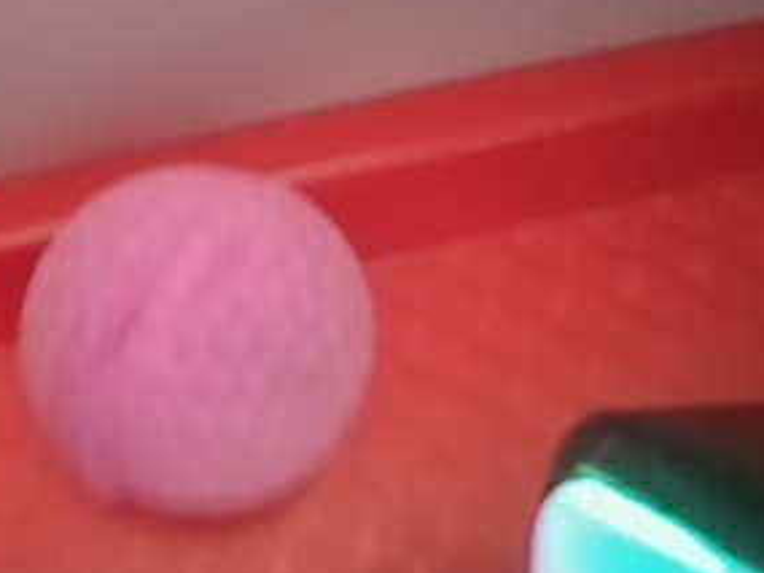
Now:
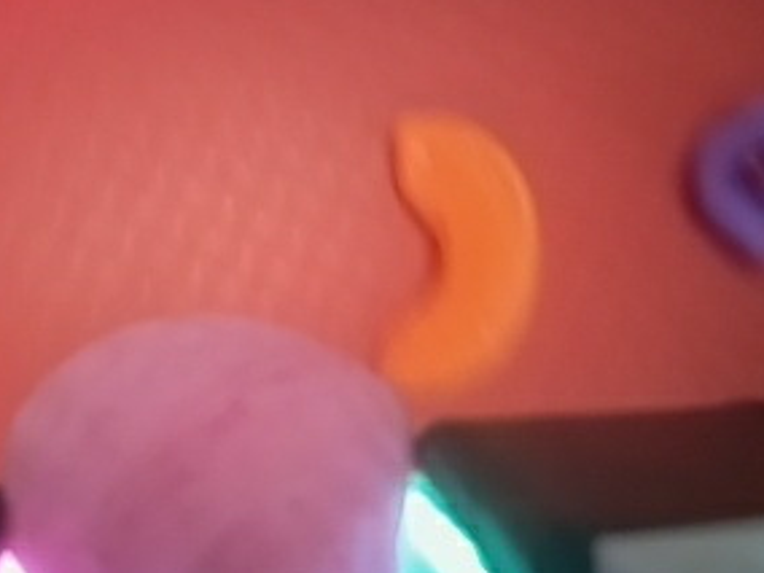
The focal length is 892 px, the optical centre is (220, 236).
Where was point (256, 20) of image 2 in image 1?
out of view
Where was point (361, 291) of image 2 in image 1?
out of view
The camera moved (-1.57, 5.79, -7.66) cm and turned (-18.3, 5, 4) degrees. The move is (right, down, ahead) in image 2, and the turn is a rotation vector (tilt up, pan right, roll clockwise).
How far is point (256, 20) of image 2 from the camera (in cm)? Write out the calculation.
Match in image 1: out of view, so can't triangulate
Depth ≈ 20.7 cm
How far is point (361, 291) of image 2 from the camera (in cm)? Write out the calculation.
Match in image 1: out of view, so can't triangulate
Depth ≈ 20.3 cm
